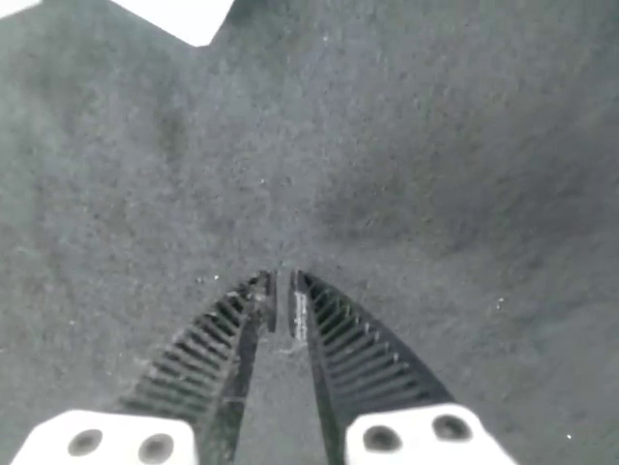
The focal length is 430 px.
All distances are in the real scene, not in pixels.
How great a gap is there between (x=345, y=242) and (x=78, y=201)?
8.3 cm

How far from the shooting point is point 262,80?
11.5cm

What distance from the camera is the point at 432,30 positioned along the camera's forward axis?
108 mm

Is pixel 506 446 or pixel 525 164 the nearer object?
pixel 525 164

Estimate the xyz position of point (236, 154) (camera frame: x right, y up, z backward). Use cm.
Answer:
(-2.4, 2.2, -12.5)

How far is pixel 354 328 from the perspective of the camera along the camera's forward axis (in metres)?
0.104

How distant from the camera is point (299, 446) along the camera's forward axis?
18.6 cm

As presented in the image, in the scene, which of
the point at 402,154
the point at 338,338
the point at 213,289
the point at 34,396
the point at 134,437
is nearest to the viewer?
the point at 134,437

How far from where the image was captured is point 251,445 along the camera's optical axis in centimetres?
18.6

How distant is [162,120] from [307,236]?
0.053 meters

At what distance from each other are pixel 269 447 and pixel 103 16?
0.167m

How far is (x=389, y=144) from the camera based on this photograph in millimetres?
122

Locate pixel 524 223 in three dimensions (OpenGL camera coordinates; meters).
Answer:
(0.062, 0.003, -0.132)

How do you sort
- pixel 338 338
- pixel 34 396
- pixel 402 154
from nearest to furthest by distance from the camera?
pixel 338 338 < pixel 402 154 < pixel 34 396

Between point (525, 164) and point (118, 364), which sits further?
point (118, 364)

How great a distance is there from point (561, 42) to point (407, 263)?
0.238 ft

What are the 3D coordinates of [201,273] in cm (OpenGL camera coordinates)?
(-3.9, -1.4, -14.5)

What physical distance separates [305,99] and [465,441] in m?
0.088

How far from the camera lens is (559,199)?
0.420ft

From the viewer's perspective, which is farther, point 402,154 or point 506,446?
point 506,446

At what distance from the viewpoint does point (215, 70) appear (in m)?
0.114

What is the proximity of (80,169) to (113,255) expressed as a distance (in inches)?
1.17

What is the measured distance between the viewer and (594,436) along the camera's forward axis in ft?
0.586
